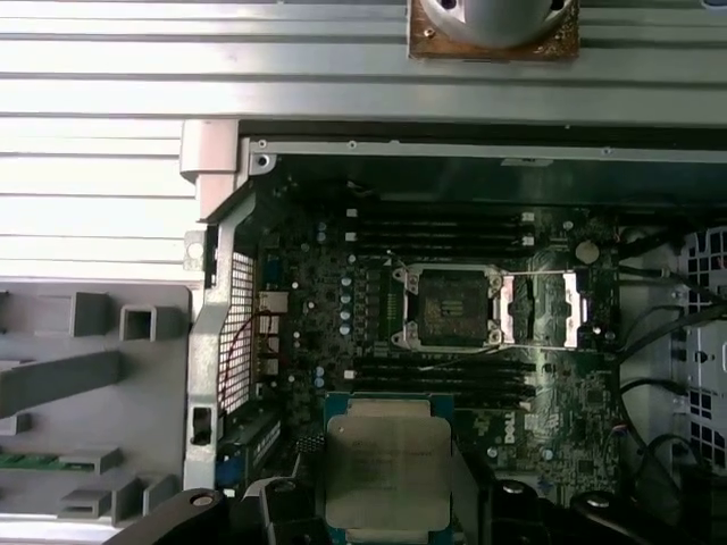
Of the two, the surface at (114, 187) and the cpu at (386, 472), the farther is the surface at (114, 187).
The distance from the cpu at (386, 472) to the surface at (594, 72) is 428 millimetres.
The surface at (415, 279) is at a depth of 384 millimetres.
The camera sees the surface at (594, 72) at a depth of 419 millimetres.
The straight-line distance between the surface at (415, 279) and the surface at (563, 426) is 176 millimetres.
